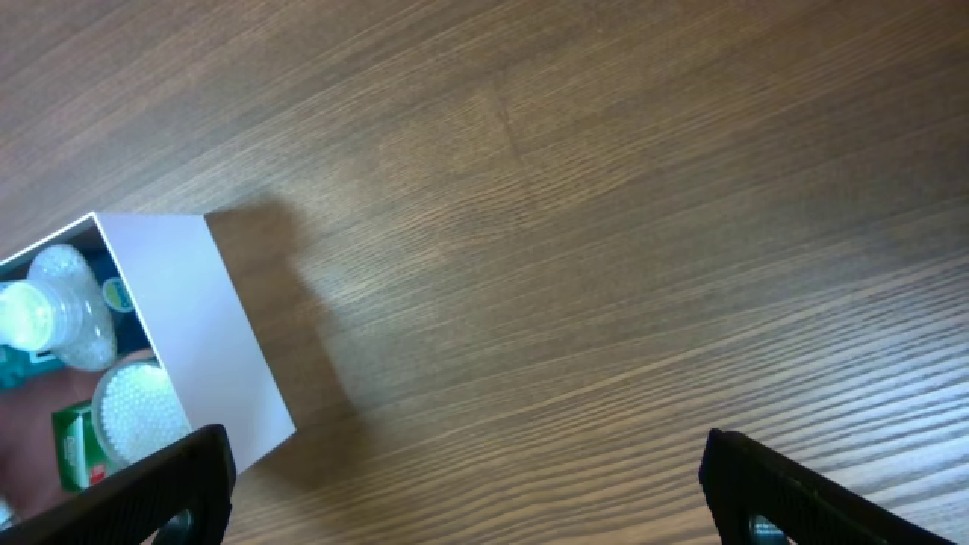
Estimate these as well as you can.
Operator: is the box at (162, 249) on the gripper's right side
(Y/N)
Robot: N
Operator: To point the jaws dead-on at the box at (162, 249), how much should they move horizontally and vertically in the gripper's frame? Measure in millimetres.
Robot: Left 223 millimetres; down 56 millimetres
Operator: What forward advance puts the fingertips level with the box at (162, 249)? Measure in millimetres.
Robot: Around 242 millimetres
